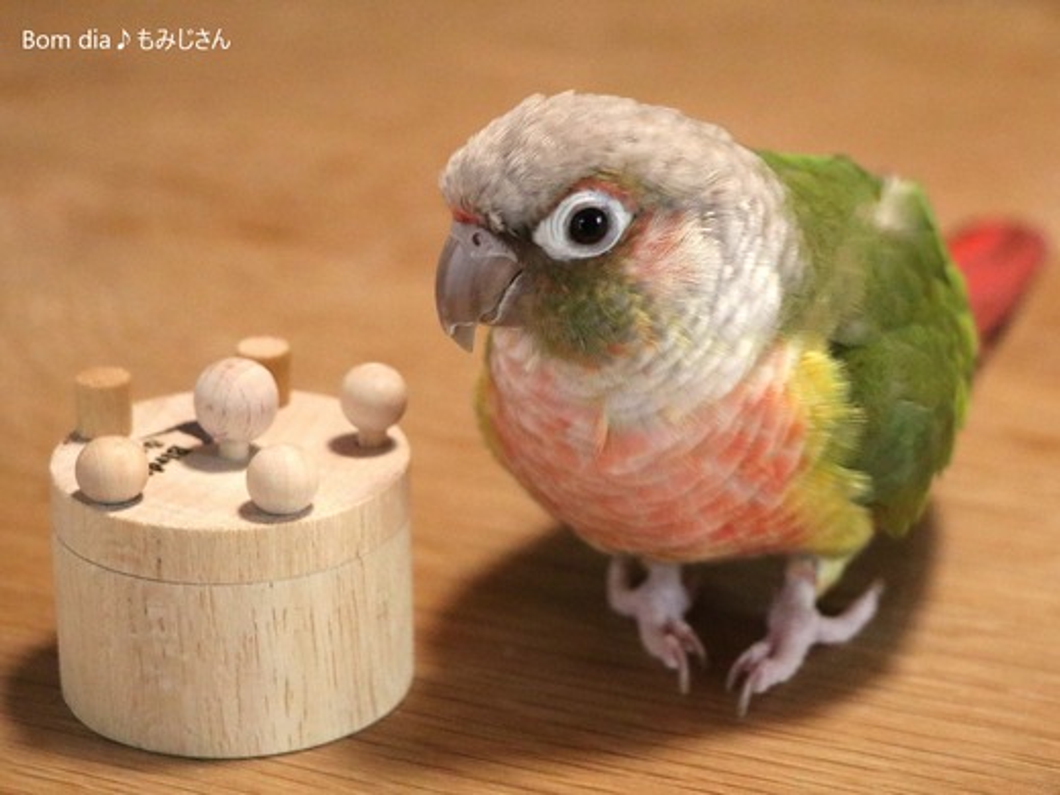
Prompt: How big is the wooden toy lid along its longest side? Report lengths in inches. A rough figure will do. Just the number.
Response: 2

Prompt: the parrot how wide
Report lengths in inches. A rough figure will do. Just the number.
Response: 3

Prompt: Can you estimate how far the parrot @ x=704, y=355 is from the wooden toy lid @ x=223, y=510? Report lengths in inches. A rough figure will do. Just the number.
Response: 3

